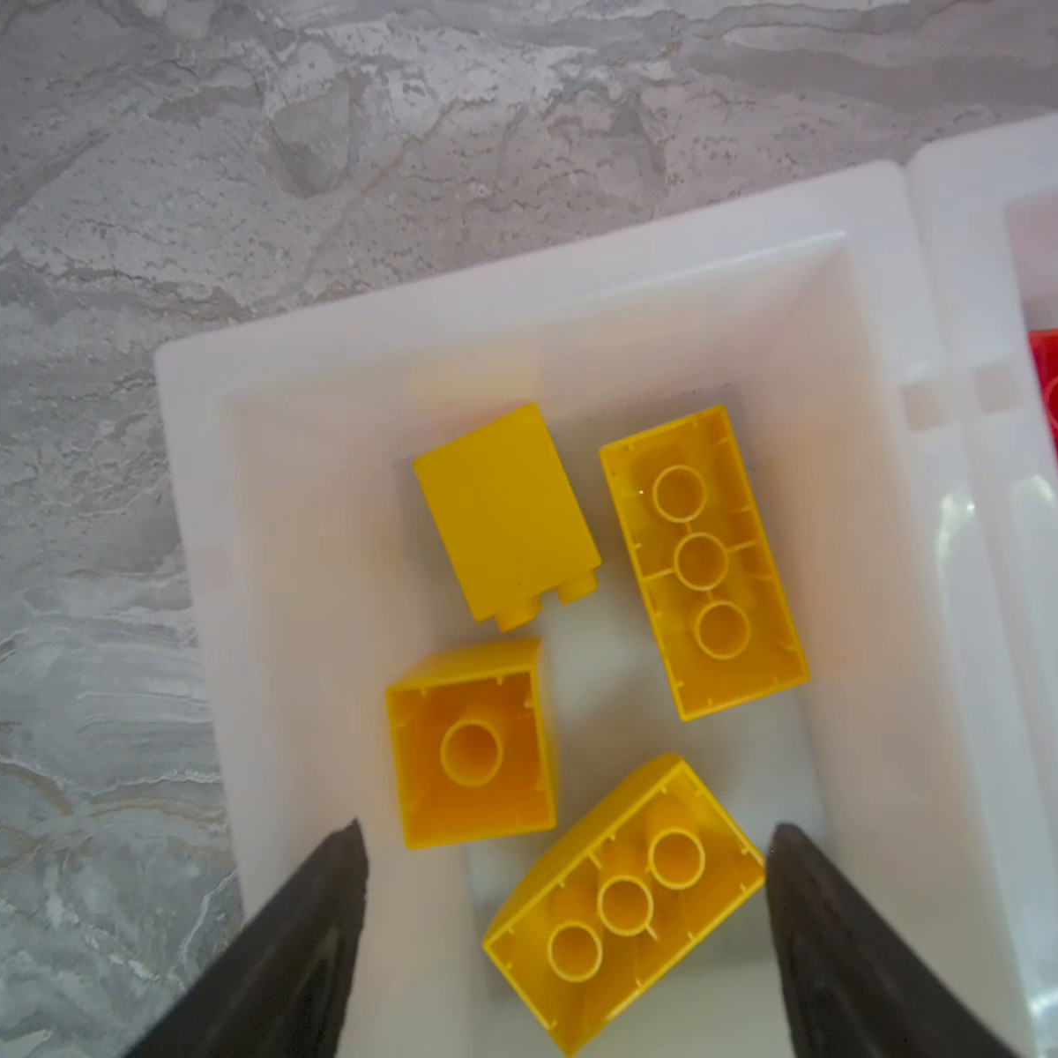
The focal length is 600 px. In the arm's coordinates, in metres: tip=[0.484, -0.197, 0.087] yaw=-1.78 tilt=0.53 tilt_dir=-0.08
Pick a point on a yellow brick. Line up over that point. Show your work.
Yellow brick: pixel (651, 868)
Going straight down, the gripper lands at: (579, 733)
Error right in the picture ≈ 0.018 m
Error up in the picture ≈ -0.023 m
Picture right, in the arm's axes = (cos(yaw), sin(yaw)) = (cos(-1.78), sin(-1.78)) = (-0.208, -0.978)
Picture up, in the arm's axes = (-sin(yaw), cos(yaw)) = (0.978, -0.208)
Move = error right × picture right + error up × picture up = 0.018 × (-0.208, -0.978) + (-0.023) × (0.978, -0.208) = (-0.026, -0.013) m
Target = tip + move = (0.484, -0.197) + (-0.026, -0.013) = (0.458, -0.210) m
Distance to move = √((-0.026)² + (-0.013)²) = 0.029 m
Lined up before moving (within 0.02 m)? 0.029 ≥ 0.02, so no
